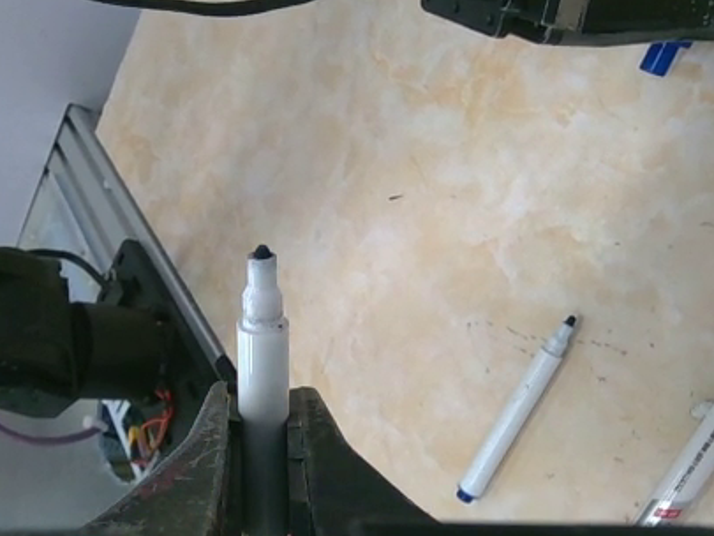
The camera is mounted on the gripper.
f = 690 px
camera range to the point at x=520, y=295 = 28.4 centimetres
